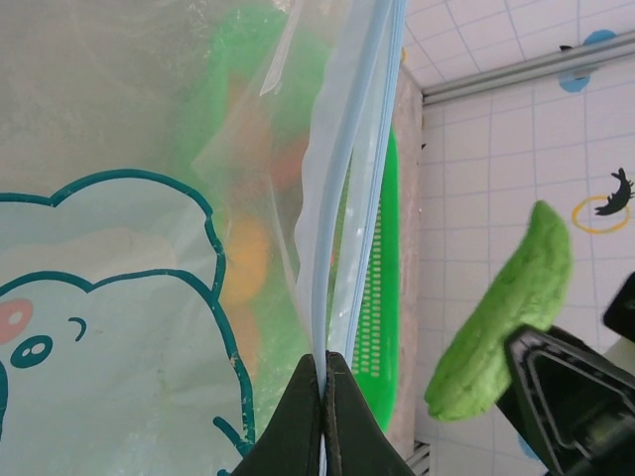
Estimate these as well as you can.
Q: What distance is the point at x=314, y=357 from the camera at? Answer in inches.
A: 3.5 in.
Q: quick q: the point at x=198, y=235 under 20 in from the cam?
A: Yes.
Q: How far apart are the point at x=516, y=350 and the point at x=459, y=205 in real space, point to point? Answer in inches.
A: 25.8 in.
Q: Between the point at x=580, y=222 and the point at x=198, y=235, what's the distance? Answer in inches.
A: 26.2 in.
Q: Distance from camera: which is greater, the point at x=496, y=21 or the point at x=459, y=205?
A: The point at x=459, y=205.
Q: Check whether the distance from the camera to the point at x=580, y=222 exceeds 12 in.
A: Yes.
